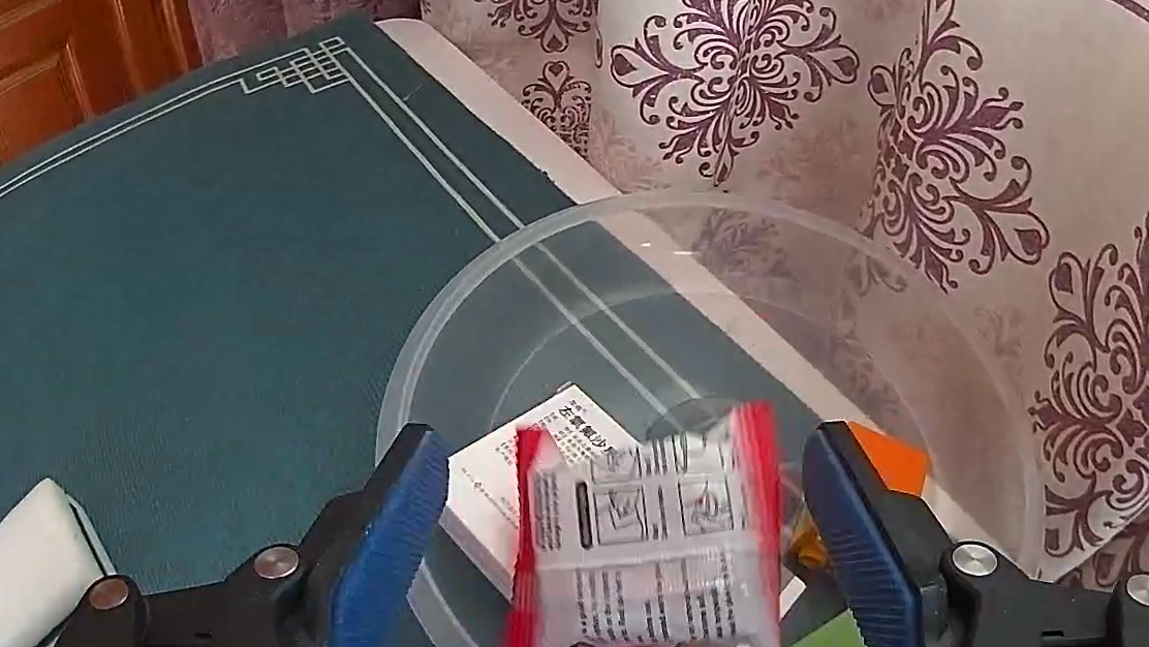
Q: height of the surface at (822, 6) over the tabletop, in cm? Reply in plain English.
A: Its height is 9.8 centimetres.
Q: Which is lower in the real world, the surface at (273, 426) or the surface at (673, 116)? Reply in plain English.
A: It's the surface at (273, 426).
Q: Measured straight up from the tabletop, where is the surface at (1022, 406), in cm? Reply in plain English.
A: Its height is 3.6 centimetres.
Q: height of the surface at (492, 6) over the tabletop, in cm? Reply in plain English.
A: It's 2.7 centimetres up.
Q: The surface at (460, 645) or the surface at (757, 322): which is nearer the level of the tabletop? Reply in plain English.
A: It's the surface at (757, 322).
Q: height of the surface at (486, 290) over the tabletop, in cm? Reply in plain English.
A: It's 3.0 centimetres up.
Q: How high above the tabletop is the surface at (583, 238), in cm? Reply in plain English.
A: It's 2.7 centimetres up.
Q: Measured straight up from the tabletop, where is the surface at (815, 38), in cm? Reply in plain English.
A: Its height is 8.0 centimetres.
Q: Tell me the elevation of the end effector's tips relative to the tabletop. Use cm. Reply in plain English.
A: The tips are 8.7 centimetres up.
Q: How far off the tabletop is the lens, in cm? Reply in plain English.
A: It's 20.4 centimetres up.
